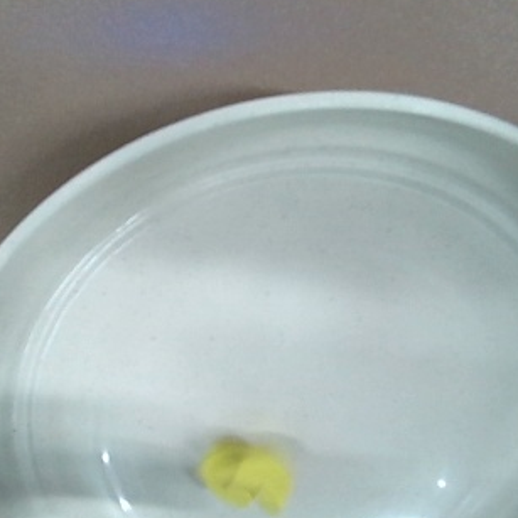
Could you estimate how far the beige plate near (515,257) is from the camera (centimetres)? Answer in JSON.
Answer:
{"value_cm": 16.5}
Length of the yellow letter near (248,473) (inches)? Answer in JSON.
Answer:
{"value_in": 1.1}
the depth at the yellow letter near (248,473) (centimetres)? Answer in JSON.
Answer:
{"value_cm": 18.5}
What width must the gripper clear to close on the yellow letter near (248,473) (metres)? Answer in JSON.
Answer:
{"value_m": 0.020}
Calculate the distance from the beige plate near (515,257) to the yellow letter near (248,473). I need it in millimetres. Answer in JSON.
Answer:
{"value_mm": 92}
